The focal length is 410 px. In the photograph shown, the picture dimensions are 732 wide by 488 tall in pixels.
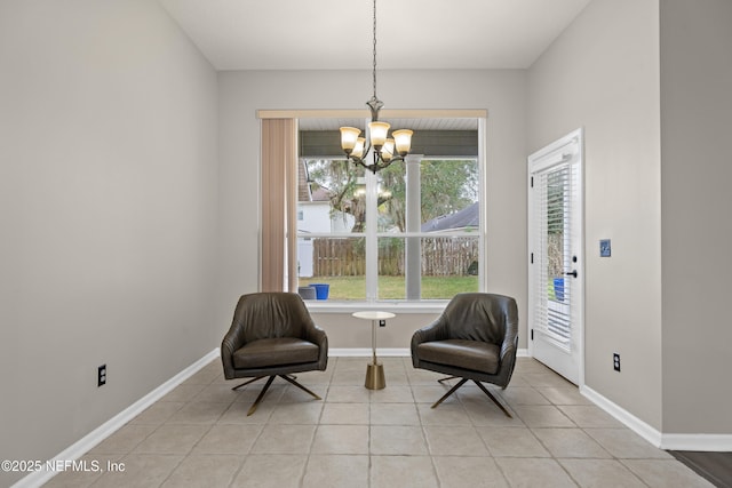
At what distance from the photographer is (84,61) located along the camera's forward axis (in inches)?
98.6

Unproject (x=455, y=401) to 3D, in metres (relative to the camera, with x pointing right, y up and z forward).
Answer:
(0.71, -1.25, 3.27)

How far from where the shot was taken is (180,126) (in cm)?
376

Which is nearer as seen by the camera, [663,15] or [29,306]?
[29,306]

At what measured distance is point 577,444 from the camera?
259 centimetres

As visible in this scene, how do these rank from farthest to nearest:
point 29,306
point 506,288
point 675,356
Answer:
point 506,288
point 675,356
point 29,306

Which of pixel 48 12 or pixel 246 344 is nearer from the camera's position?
pixel 48 12

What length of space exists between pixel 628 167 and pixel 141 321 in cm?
368

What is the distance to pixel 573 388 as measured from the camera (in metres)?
3.59

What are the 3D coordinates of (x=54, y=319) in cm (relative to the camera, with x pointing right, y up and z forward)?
(-170, -41, 226)

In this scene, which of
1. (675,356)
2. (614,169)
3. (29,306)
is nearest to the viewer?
(29,306)

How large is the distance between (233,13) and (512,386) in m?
4.04

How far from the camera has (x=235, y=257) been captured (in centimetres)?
464

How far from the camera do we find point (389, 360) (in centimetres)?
446

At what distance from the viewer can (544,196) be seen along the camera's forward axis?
13.8 ft

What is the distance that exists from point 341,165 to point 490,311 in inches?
93.3

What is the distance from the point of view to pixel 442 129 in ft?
15.8

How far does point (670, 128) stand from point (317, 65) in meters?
3.38

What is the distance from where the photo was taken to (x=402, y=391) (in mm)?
3502

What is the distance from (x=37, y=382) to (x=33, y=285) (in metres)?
0.51

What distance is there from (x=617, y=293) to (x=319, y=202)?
3.10 metres

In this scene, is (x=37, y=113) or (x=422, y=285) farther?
(x=422, y=285)

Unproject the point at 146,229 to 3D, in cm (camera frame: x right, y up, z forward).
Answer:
(-170, 12, 320)
